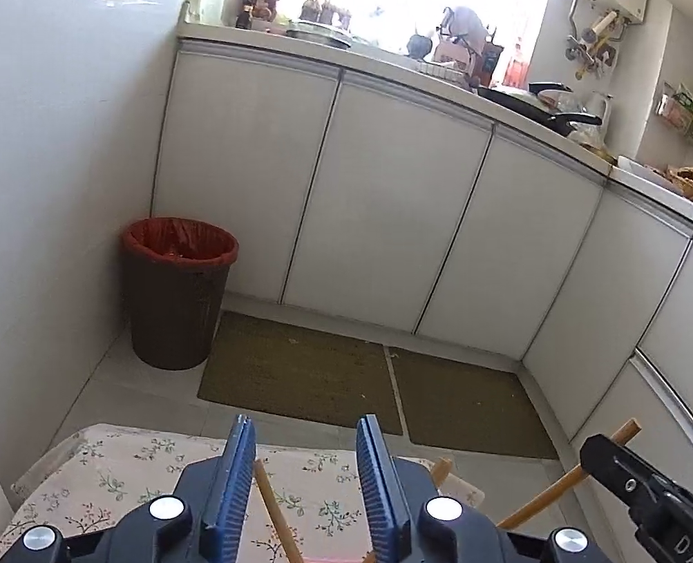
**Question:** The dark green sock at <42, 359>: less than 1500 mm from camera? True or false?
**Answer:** I can't answer that: there isn't a dark green sock in the photo.

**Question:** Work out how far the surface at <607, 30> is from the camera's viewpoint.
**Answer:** 1256 mm from the camera.

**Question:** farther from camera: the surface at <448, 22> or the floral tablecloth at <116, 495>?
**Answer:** I'd go with the surface at <448, 22>.

